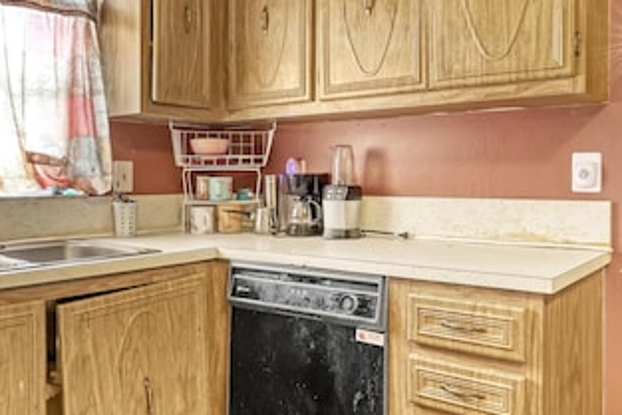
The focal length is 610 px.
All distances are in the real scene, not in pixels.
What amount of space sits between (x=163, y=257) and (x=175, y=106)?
0.72m

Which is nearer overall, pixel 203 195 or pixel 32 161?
pixel 32 161

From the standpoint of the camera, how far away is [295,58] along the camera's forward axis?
2364 millimetres

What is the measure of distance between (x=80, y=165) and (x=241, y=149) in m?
0.73

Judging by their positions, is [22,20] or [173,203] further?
[173,203]

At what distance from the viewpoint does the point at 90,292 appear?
1.80m

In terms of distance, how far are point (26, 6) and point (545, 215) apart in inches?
78.2

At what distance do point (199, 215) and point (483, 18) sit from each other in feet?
4.67

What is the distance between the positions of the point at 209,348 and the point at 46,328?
527 millimetres

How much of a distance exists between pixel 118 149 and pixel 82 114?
0.21m

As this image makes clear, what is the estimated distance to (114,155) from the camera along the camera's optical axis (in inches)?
99.8

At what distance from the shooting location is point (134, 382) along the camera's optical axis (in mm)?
1925

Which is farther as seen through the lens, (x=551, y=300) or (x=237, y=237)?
(x=237, y=237)

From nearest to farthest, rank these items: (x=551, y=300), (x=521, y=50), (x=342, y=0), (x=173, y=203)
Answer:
(x=551, y=300) → (x=521, y=50) → (x=342, y=0) → (x=173, y=203)

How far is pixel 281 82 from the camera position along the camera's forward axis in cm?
241

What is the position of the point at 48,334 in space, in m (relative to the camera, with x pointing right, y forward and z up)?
(-0.83, 2.01, -0.40)

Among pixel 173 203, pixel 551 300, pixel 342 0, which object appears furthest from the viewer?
pixel 173 203

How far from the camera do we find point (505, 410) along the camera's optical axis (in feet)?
5.14

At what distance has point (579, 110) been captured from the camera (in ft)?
6.55

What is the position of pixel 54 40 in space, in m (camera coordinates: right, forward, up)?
(-0.97, 2.32, 0.64)

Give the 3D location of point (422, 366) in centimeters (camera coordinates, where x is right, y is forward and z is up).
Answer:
(31, 171, -43)

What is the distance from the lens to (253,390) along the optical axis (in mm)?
2060

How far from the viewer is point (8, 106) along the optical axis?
7.32 ft
